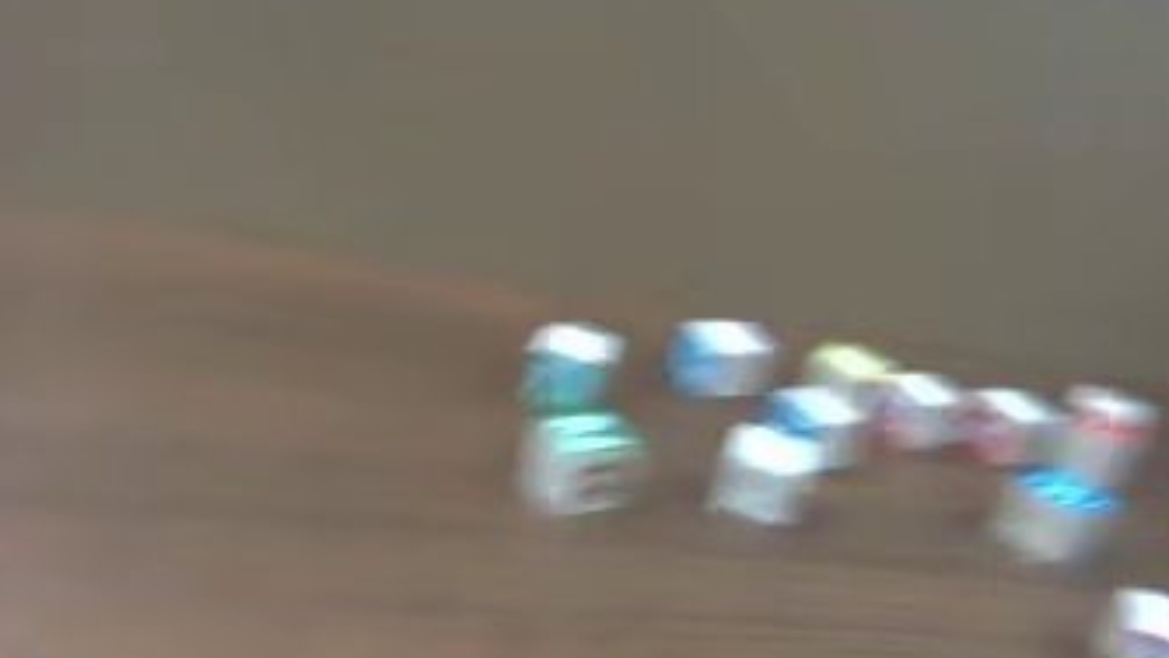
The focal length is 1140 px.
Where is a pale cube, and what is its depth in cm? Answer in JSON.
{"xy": [771, 460], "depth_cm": 47.9}
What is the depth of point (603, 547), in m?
0.444
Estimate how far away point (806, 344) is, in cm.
65.8
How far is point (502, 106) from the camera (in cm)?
59.1
